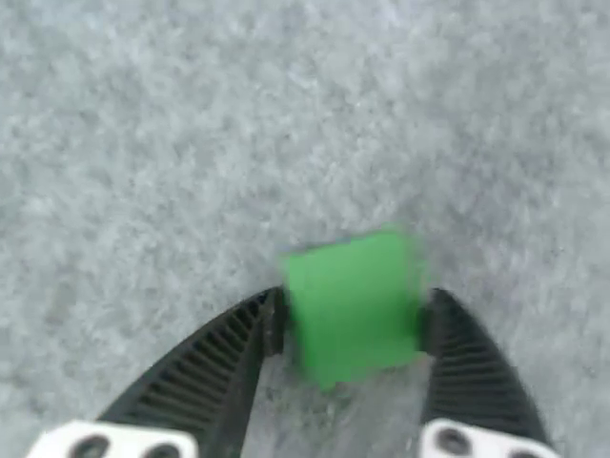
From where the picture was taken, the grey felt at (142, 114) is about 10.1 cm away.
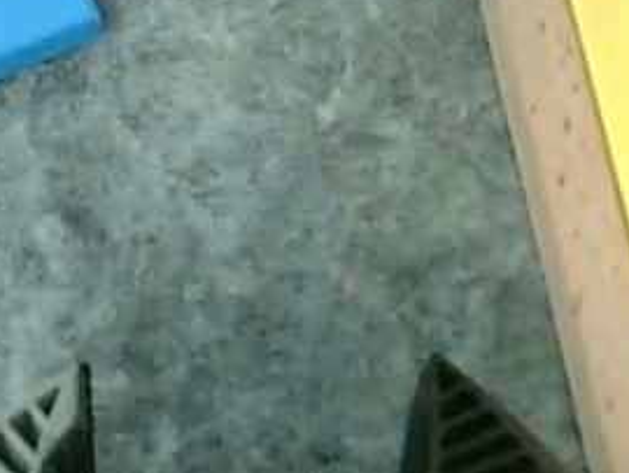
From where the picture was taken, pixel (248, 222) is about 14.9 cm away.
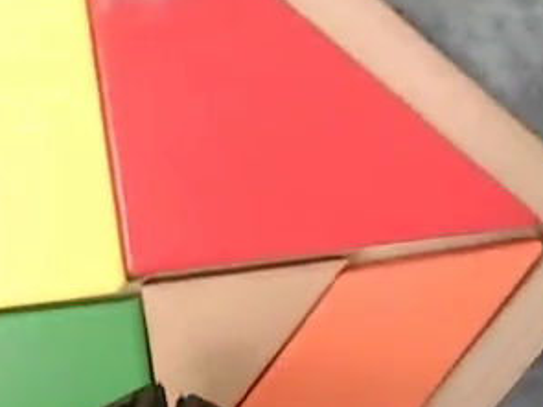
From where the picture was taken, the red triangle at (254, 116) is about 13.6 cm away.
